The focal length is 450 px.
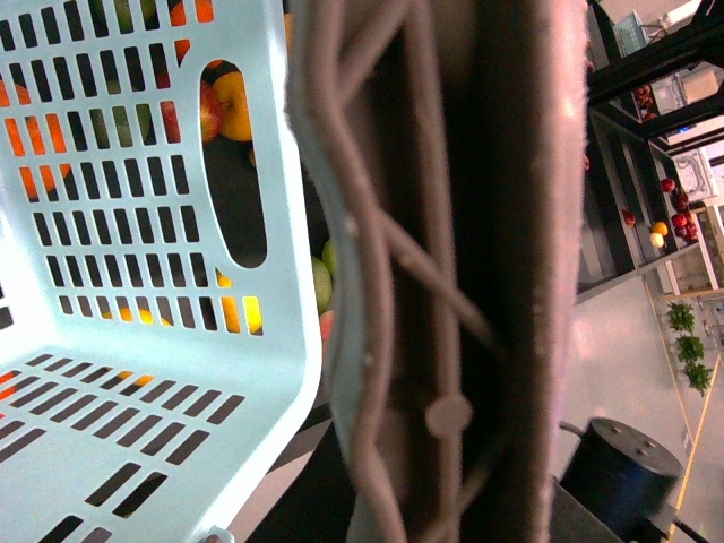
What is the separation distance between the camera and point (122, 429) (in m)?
0.224

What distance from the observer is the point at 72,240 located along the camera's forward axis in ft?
0.854

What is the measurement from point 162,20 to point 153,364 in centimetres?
18.0

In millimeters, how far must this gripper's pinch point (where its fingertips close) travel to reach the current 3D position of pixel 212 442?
150

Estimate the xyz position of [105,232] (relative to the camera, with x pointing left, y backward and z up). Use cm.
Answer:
(14.4, -25.3, 2.5)

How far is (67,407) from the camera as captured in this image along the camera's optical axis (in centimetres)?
25.5

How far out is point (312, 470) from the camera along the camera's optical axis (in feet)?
0.229

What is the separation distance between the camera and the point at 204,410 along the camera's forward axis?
0.231m

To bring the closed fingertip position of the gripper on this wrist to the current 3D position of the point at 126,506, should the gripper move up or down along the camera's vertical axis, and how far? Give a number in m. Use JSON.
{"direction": "down", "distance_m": 0.073}

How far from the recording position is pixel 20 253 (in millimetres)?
278

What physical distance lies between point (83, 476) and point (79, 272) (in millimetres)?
125

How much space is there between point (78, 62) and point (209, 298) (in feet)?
0.452

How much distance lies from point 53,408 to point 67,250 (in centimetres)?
9.0

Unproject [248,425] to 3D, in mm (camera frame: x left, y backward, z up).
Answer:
(56, -222, -74)

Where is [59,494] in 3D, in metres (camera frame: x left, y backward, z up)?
(0.130, -0.193, -0.094)

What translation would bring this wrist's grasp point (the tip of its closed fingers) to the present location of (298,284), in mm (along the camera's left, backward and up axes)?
(40, -126, 17)

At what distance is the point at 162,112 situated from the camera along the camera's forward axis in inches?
8.97

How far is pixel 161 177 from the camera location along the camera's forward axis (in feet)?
0.807

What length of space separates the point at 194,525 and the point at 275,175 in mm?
152

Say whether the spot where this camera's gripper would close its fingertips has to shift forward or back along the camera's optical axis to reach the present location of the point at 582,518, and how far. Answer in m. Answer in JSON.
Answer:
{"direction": "back", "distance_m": 0.036}

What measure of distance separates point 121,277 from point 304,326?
0.114 meters

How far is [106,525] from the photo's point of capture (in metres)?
0.174
